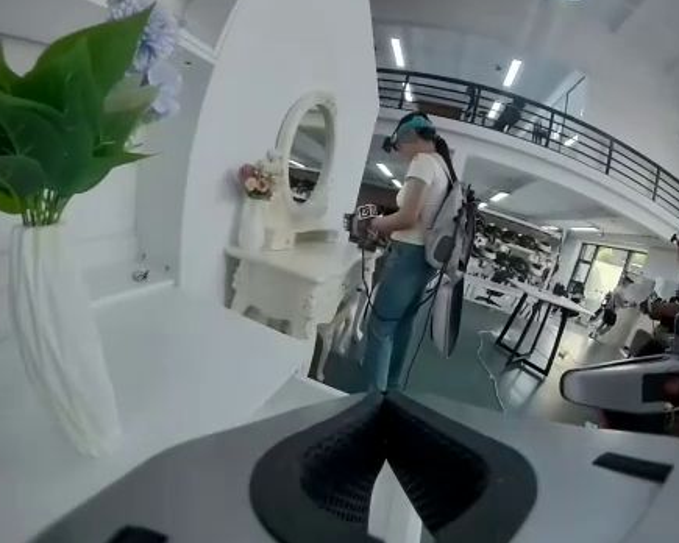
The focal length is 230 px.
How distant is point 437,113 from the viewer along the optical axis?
3463 millimetres

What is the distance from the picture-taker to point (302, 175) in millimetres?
1300

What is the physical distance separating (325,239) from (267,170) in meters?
0.717

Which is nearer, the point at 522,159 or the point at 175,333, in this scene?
the point at 175,333

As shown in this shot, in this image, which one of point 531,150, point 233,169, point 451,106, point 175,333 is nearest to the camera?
point 175,333

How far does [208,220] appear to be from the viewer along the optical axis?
81.3cm

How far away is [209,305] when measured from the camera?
19.27 inches

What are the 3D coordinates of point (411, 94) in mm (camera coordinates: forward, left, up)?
(3574, -1186, 3228)

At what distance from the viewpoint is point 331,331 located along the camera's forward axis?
1.254 m

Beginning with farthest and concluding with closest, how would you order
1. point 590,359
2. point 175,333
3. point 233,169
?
point 590,359, point 233,169, point 175,333

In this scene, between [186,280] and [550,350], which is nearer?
[186,280]

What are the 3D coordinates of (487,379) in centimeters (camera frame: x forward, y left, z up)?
(155.2, -117.3, -88.1)

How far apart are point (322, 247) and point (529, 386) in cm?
204.3

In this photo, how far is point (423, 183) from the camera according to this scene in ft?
3.195

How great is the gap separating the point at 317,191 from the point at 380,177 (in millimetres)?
3835

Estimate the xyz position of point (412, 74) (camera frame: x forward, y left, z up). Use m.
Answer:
(3.420, -1.187, 3.591)

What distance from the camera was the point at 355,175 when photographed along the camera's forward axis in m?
1.999

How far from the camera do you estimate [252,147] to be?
0.883 meters

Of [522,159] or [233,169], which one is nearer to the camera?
[233,169]

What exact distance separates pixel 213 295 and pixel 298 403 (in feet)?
2.301

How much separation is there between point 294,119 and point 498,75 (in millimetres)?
5129

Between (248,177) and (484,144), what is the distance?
3.840 metres

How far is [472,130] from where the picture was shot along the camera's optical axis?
3039 mm
